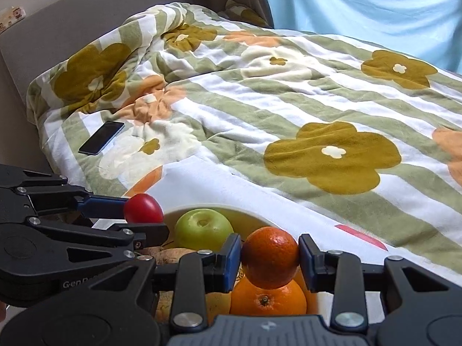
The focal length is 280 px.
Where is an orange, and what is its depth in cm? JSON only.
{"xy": [268, 251], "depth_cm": 13.7}
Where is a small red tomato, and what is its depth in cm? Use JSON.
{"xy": [141, 208], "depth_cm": 19.4}
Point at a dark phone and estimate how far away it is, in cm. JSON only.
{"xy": [107, 132], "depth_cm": 70.9}
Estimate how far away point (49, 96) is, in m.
0.677
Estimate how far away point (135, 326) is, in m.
0.048
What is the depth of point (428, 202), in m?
0.493
